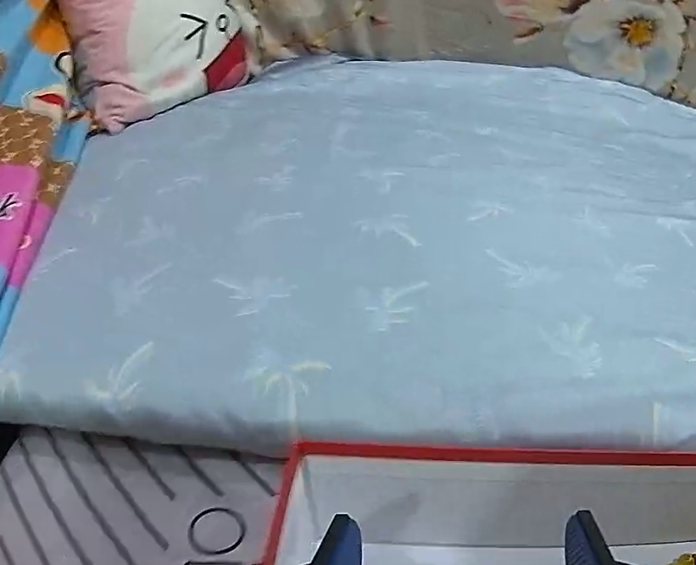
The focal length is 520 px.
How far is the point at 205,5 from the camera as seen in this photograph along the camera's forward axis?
718 mm

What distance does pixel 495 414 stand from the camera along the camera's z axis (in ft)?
0.735

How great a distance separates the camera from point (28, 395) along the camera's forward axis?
24.6 cm

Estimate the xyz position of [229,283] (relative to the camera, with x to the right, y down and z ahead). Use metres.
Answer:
(-0.073, -0.001, 0.316)

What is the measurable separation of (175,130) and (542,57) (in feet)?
2.127

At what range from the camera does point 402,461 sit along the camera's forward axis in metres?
0.178

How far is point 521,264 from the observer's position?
33.6cm

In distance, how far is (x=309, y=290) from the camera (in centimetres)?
30.7

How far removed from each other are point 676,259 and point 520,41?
0.649 m

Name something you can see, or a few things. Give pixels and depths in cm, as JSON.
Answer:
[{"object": "red-edged box", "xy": [544, 484], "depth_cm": 17.6}]

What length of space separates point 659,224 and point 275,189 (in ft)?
1.113

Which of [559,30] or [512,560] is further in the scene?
[559,30]

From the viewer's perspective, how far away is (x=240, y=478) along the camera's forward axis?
23.8cm

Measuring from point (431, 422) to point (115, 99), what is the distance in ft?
2.067

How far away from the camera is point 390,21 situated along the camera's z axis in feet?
2.825

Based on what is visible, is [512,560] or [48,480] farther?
[48,480]

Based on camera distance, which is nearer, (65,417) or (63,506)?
(63,506)

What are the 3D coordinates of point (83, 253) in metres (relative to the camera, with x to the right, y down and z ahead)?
(-0.200, -0.030, 0.359)
